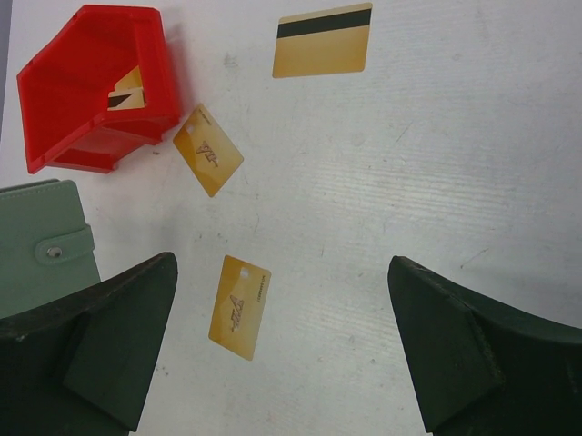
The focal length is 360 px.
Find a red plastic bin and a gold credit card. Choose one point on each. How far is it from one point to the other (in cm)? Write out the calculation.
Red plastic bin: at (67, 82), depth ~ 41.3 cm
Gold credit card: at (243, 286), depth ~ 32.7 cm
Gap across the image ~ 30.9 cm
Depth gap = 41.3 - 32.7 = 8.6 cm
Distance = sqrt(gap across the image**2 + depth gap**2) = sqrt(30.9**2 + 8.6**2) = 32.1 cm
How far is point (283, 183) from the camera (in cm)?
30.9
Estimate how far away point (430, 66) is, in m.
0.250
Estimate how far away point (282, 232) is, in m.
0.308
